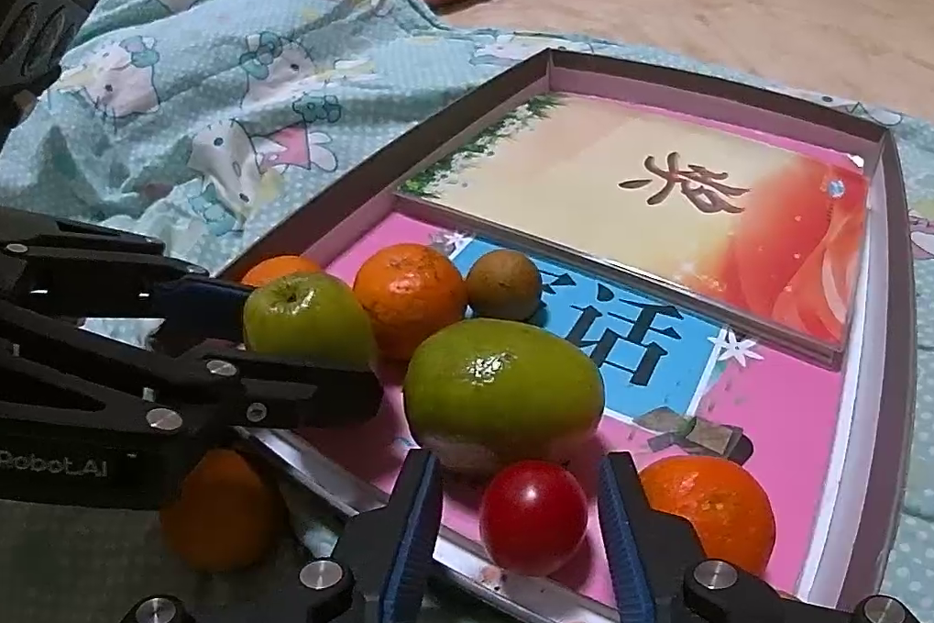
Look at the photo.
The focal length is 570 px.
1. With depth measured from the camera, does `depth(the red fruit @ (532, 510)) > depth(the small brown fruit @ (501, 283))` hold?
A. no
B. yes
A. no
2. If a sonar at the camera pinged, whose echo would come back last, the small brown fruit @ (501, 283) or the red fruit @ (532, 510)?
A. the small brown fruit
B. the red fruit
A. the small brown fruit
